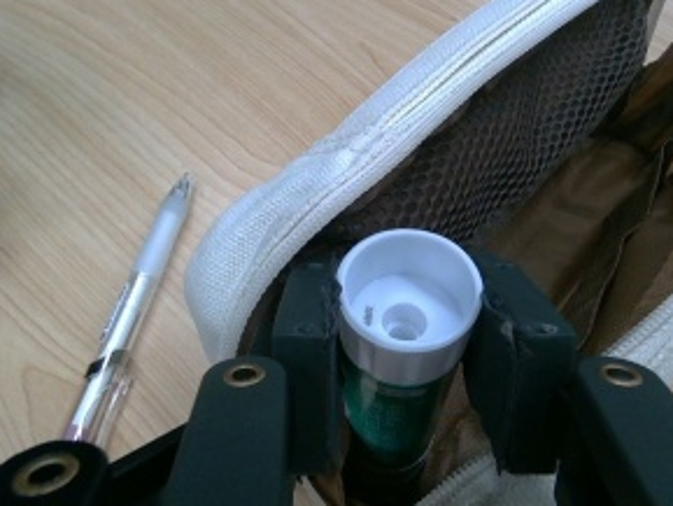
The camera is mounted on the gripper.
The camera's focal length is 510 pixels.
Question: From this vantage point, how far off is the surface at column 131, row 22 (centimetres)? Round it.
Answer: Approximately 30cm.

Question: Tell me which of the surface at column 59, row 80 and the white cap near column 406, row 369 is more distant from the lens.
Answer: It would be the surface at column 59, row 80.

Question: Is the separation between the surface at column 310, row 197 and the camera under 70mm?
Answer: nope

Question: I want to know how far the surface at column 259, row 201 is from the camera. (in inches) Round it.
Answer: The camera is 4in from the surface at column 259, row 201.

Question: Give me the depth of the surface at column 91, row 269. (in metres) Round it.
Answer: 0.21m or so.

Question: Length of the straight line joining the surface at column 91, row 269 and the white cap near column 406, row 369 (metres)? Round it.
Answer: About 0.17m, straight-line.

